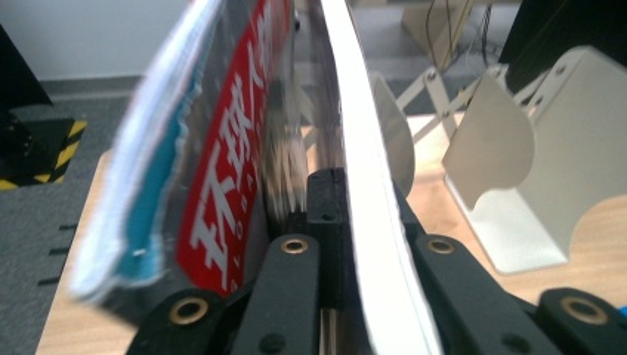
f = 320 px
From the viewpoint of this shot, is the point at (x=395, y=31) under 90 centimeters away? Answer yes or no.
no
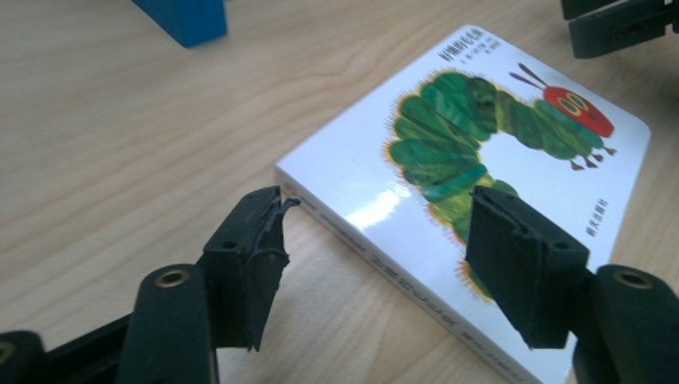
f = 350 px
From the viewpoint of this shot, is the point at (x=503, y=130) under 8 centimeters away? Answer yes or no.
no
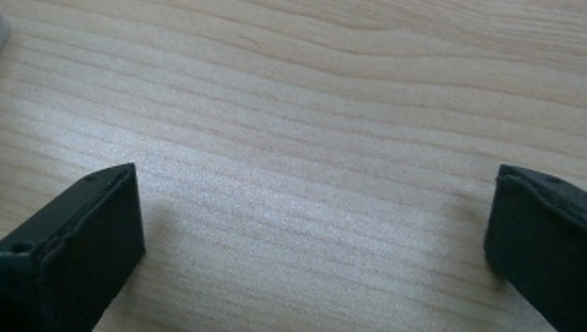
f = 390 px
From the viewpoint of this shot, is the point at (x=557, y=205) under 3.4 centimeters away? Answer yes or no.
no
